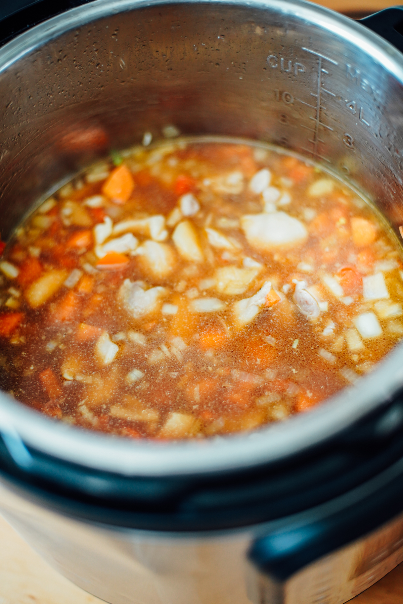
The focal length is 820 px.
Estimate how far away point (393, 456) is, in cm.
26.2
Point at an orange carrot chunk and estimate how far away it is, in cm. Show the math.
Location: (119, 185)
Opposite edges: (114, 201), (124, 163)
Apparent size = √((124 - 114)² + (201 - 163)²) = 39 px
Physical size ≈ 2.0 cm
Depth = focal length · physical size / apparent size = 820 · 2.0 / 39 = 42.1 cm
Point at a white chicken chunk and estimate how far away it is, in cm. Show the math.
Location: (273, 231)
Opposite edges: (241, 227), (307, 234)
Apparent size = √((307 - 241)² + (234 - 227)²) = 66 px
Physical size ≈ 3.3 cm
Depth = focal length · physical size / apparent size = 820 · 3.3 / 66 = 41.0 cm
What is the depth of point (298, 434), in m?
0.252
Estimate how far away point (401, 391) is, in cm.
26.1
